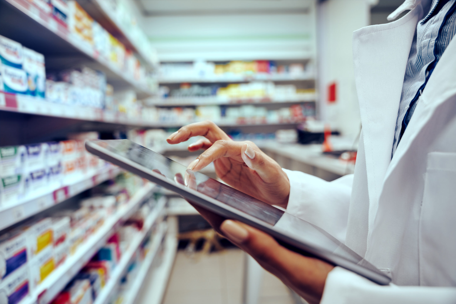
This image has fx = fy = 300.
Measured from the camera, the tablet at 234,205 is 21.5 cm away.
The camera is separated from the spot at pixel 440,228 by 23.8 cm.
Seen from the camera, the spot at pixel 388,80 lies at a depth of 30.1 cm.
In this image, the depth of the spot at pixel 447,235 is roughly 23.5 cm.
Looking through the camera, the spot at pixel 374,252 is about 25.6 cm away.
